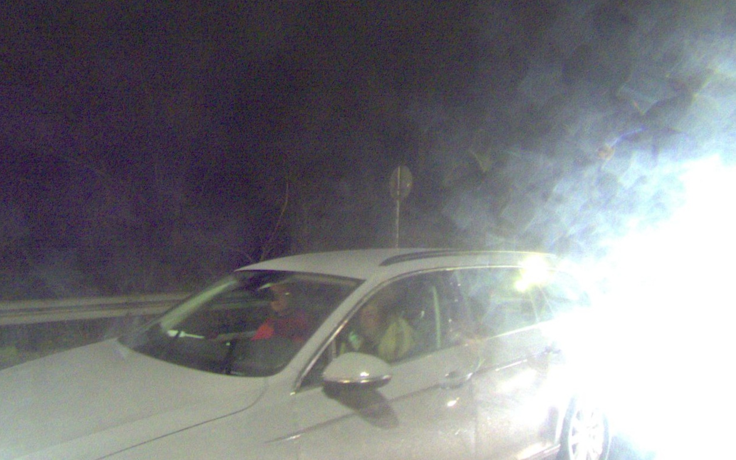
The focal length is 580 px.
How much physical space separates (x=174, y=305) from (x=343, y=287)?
118 cm

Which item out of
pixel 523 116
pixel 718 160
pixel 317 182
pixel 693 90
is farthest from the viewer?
pixel 693 90

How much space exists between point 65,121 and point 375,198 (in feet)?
41.5

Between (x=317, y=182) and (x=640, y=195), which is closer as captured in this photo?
(x=317, y=182)

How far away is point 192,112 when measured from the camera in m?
16.3

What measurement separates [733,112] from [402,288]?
145ft

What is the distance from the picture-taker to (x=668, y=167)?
30.9 meters

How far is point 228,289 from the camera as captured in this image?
325 centimetres

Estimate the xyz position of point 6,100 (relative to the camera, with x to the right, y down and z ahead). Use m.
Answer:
(-9.25, -3.18, 14.14)

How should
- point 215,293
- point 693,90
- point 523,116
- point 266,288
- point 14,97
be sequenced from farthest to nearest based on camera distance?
point 693,90
point 523,116
point 14,97
point 215,293
point 266,288

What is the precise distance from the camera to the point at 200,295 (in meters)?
3.51

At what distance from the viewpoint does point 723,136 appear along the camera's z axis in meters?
39.7

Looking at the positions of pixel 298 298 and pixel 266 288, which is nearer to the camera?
pixel 266 288

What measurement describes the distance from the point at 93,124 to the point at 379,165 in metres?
12.5

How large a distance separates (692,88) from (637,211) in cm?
1935

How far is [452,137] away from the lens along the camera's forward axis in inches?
936

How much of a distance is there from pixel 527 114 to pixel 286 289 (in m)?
23.8

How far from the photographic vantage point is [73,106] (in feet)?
47.1

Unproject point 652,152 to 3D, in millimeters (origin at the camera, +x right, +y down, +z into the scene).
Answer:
(14473, -3791, 31576)

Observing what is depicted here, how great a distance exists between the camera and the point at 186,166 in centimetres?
1730

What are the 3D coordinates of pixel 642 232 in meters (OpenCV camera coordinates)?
(13.43, 0.13, 30.30)

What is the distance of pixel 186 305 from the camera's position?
3404mm

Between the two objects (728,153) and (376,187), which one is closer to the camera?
(376,187)
